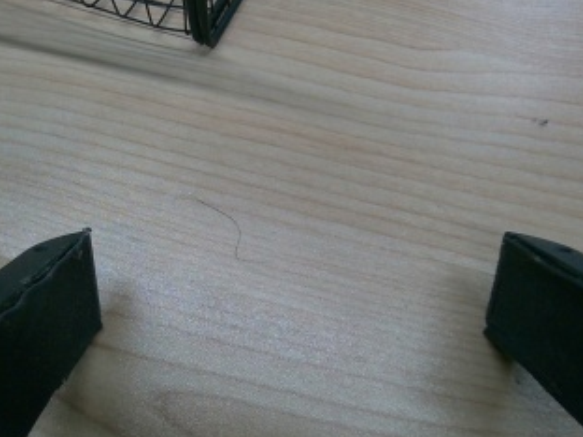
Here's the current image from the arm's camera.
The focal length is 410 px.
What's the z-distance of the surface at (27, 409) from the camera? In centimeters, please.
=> I'd estimate 5.9 cm.
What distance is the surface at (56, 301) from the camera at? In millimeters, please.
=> Looks like 66 mm.
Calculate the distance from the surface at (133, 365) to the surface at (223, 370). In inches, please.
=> Close to 0.8 in.
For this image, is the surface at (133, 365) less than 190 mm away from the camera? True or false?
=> True
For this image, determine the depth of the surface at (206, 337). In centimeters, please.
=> 9.3 cm, roughly.
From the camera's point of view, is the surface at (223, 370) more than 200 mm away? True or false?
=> False
